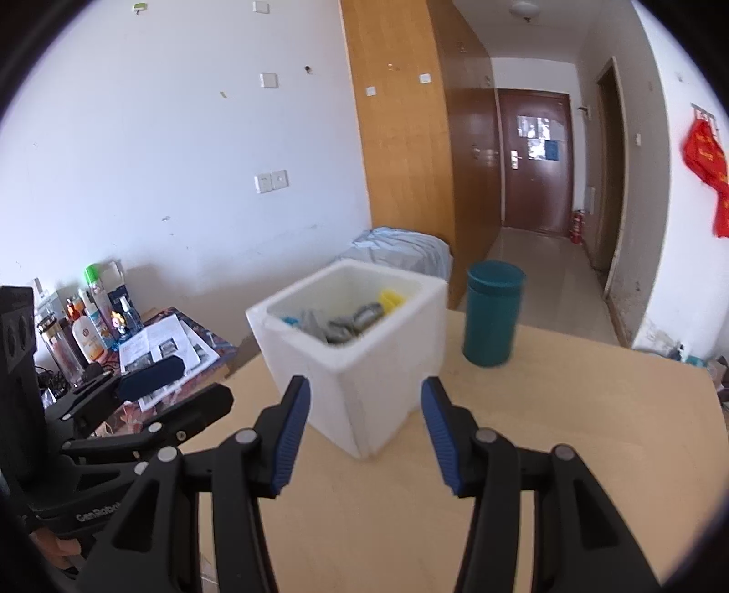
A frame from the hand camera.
Query: Camera-to-pixel (x=497, y=102) range? Reply in plain English.
Result: Approximately 8.7 feet.
Query: Let me know the depth of pixel (x=315, y=413). Reply in plain English.
Result: Approximately 1.0 feet.
Query: i need the depth for pixel (x=603, y=294)
Reply in plain English.
Result: Approximately 5.7 feet.
